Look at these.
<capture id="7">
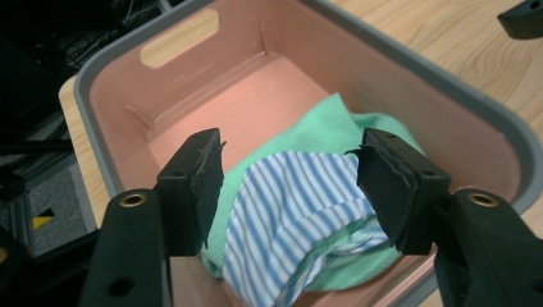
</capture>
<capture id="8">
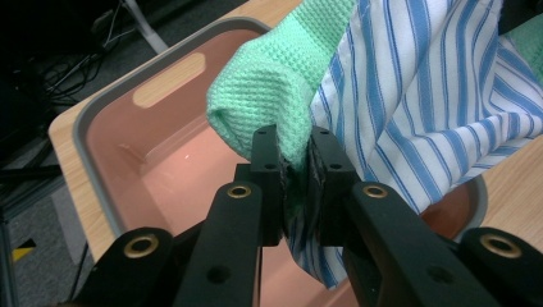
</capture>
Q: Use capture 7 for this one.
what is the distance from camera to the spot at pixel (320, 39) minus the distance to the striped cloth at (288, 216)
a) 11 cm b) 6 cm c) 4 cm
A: c
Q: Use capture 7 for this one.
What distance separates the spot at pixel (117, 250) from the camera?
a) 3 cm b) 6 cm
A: b
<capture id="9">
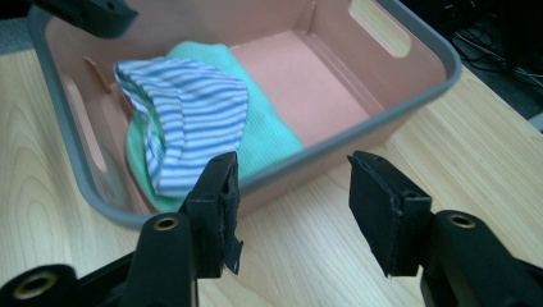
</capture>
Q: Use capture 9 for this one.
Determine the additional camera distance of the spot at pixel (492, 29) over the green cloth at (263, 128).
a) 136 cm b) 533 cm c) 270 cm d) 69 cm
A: a
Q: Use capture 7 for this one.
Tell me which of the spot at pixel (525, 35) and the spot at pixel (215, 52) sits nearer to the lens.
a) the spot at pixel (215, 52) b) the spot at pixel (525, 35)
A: b
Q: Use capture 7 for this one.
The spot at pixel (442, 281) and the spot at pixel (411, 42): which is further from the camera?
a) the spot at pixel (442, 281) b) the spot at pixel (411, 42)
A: b
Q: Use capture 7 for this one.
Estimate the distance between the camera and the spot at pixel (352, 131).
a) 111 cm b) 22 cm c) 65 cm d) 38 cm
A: b
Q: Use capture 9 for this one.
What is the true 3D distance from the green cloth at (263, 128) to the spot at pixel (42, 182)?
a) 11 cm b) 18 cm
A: b
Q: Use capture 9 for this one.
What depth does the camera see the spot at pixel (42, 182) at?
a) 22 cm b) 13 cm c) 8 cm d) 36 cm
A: a
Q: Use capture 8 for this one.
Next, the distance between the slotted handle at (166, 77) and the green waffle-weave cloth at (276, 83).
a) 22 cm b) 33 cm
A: a
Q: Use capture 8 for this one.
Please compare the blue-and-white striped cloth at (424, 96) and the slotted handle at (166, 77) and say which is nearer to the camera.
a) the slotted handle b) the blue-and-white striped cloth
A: b
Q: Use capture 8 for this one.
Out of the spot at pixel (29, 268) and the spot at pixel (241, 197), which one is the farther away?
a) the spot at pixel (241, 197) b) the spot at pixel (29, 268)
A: b
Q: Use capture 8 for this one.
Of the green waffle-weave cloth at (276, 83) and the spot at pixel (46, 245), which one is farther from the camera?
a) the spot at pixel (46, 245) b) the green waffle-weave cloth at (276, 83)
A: a
